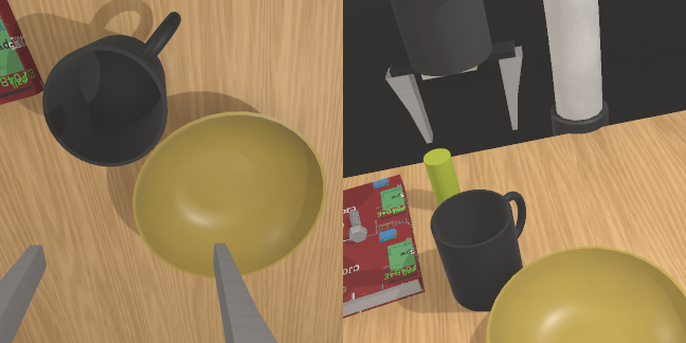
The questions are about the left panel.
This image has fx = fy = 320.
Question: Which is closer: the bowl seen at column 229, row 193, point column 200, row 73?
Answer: Point column 200, row 73.

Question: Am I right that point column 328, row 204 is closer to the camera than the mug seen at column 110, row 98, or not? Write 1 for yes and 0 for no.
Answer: 0

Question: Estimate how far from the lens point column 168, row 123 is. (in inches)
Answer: The depth is 13.1 inches.

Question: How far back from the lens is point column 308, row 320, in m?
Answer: It's roughly 0.469 meters from the lens.

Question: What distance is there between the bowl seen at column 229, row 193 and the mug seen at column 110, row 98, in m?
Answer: roughly 0.165 meters

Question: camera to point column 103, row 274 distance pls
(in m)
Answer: Somewhere near 0.418 meters.

